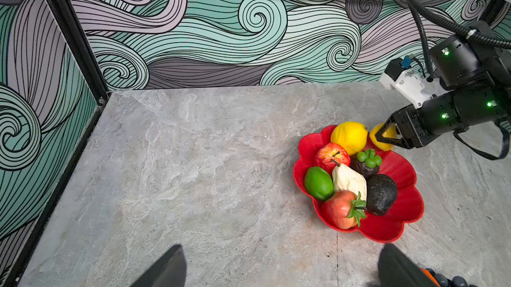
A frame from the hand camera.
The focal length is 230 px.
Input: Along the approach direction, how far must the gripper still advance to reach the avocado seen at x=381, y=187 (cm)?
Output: 27.1 cm.
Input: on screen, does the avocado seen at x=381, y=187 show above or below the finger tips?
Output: Above.
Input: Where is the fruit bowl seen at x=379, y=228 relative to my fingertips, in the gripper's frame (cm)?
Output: Right: 17.3 cm, down: 24.9 cm, forward: 21.7 cm.
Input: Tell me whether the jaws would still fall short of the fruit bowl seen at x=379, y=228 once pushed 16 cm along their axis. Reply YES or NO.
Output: YES.
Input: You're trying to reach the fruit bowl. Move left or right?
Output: Right.
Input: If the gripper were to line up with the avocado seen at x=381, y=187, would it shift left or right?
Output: Right.
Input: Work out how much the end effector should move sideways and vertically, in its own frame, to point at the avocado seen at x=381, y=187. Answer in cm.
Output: Right: 19.1 cm, down: 21.0 cm.
